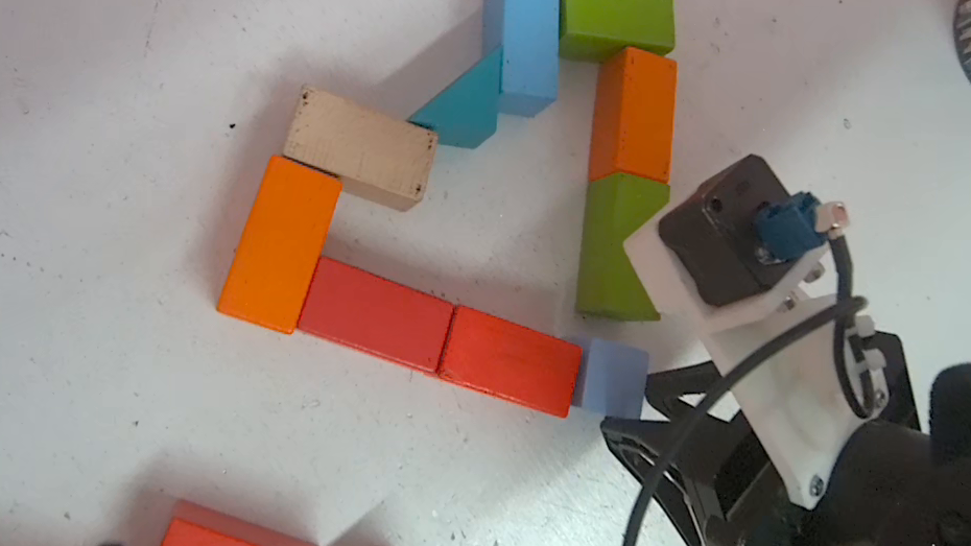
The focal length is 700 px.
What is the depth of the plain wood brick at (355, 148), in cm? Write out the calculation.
Real size ~ 5.9 cm
Endpoints: (290, 123), (429, 177)
Apparent size = sqrt((429 - 290)**2 + (177 - 123)**2) = 149 px
Depth = focal length * real size / apparent size = 700 * 5.9 / 149 = 27.7 cm
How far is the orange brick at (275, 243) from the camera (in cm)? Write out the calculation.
Real size ~ 3.1 cm
Endpoints: (242, 232), (320, 259)
Apparent size = sqrt((320 - 242)**2 + (259 - 232)**2) = 83 px
Depth = focal length * real size / apparent size = 700 * 3.1 / 83 = 26.1 cm
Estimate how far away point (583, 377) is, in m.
0.305
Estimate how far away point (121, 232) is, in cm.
27.5
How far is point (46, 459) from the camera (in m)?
0.254
